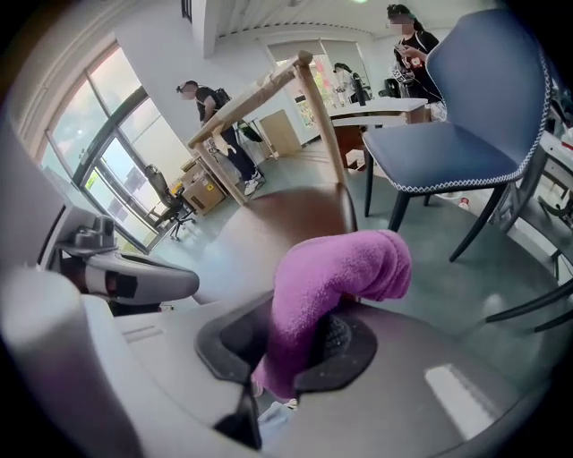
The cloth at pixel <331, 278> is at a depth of 62 millimetres.
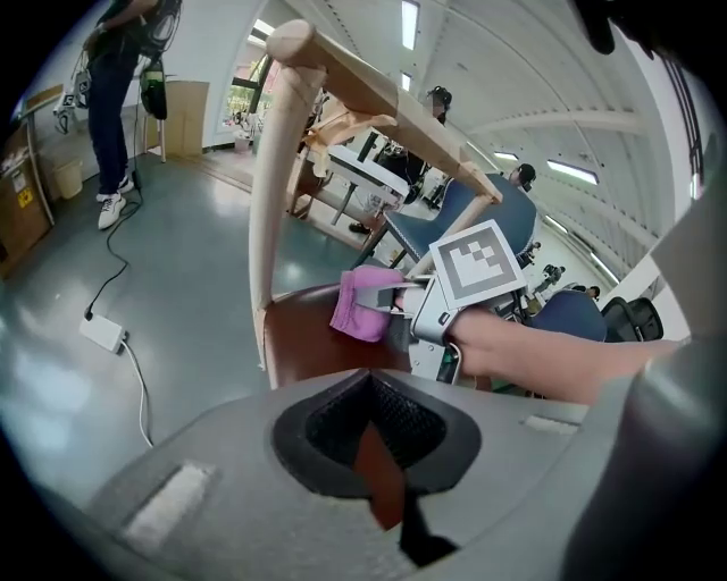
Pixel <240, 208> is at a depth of 830 millimetres.
